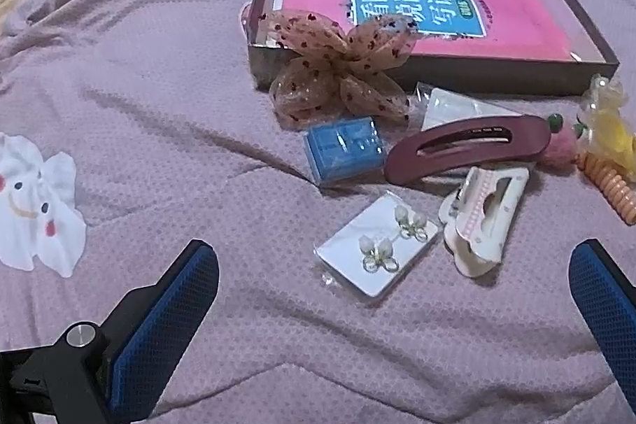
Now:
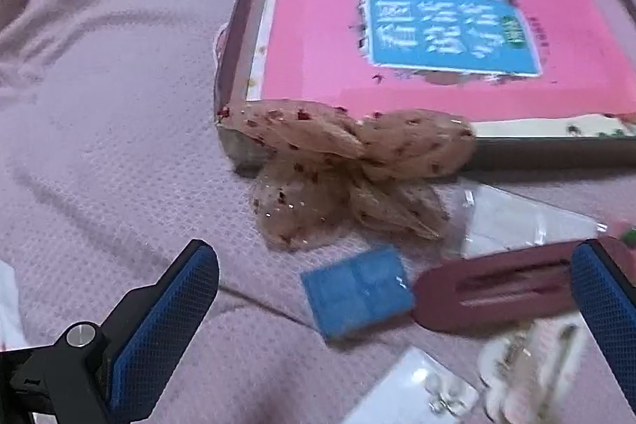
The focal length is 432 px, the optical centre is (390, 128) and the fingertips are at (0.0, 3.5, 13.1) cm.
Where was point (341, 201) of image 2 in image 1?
[334, 93]
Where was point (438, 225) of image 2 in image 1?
[402, 107]
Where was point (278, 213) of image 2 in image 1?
[291, 98]
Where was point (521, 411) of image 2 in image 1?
[470, 230]
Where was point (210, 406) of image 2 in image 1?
[229, 232]
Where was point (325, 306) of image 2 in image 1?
[321, 150]
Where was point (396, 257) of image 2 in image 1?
[372, 124]
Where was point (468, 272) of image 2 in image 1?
[425, 139]
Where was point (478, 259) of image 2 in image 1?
[432, 129]
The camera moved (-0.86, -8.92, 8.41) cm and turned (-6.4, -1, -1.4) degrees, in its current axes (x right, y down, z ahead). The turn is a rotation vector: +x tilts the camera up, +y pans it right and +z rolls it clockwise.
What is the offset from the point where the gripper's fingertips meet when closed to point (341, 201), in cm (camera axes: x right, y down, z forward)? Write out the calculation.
Same point in image 1: (334, 93)
Lens distortion: small
Corrected for the turn = (334, 93) rotated by (6.4, 1, 1.4) degrees = (342, 43)
Disparity in y = 43 - 201 = -158 px
Pixels from centre = 43 - 128 = -85 px
Depth = (focal length · move down - pixels from centre · move ahead) / disparity = (432 · (-8.92) - (-85) · 8.41) / (-158) = (-3853.44 - (-714.85)) / (-158) = -3138.59 / (-158) = 19.9 cm
Right of the camera = (x - centre x) · depth / focal length = (341 - 390) · 19.9 / 432 = -2.3 cm
Down from the camera = (y - centre y) · depth / focal length = (201 - 128) · 19.9 / 432 = 3.4 cm
From the fingertips = (right, down, depth) - fingertips = (-2.3, 3.4, 19.9) - (0.0, 3.5, 13.1) = (-2.3, -0.1, 6.8) cm
Would the fingertips close on that exact spot? no
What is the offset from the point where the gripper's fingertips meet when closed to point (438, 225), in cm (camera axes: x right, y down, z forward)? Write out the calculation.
Same point in image 1: (402, 107)
Lens distortion: small
Corrected for the turn = (402, 107) rotated by (6.4, 1, 1.4) degrees = (411, 59)
Disparity in y = 59 - 225 = -166 px
Pixels from centre = 59 - 128 = -69 px
Depth = (focal length · move down - pixels from centre · move ahead) / disparity = (432 · (-8.92) - (-69) · 8.41) / (-166) = (-3853.44 - (-580.29)) / (-166) = -3273.15 / (-166) = 19.7 cm
Right of the camera = (x - centre x) · depth / focal length = (438 - 390) · 19.7 / 432 = 2.2 cm
Down from the camera = (y - centre y) · depth / focal length = (225 - 128) · 19.7 / 432 = 4.4 cm
From the fingertips = (right, down, depth) - fingertips = (2.2, 4.4, 19.7) - (0.0, 3.5, 13.1) = (2.2, 0.9, 6.6) cm
Would the fingertips close on that exact spot? no
